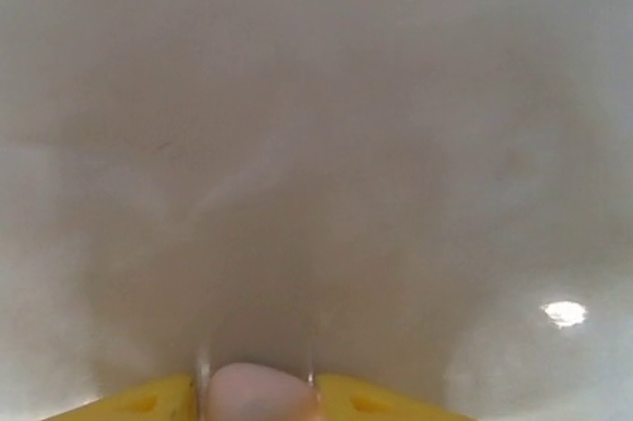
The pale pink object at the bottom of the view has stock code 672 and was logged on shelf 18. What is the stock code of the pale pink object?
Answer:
672.
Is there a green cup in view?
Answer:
No, I can't see a green cup.
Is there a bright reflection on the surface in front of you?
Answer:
Yes, there is.
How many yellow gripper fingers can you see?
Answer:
Two.
